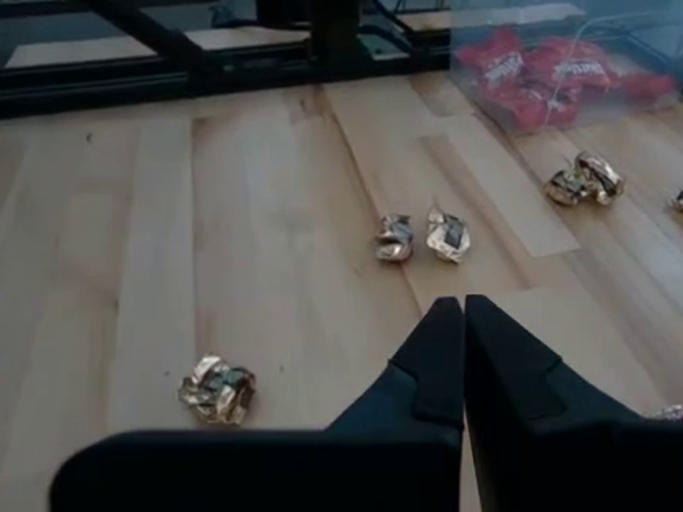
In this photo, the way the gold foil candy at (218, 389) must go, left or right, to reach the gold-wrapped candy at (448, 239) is right.
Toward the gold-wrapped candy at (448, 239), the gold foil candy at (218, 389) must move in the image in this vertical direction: up.
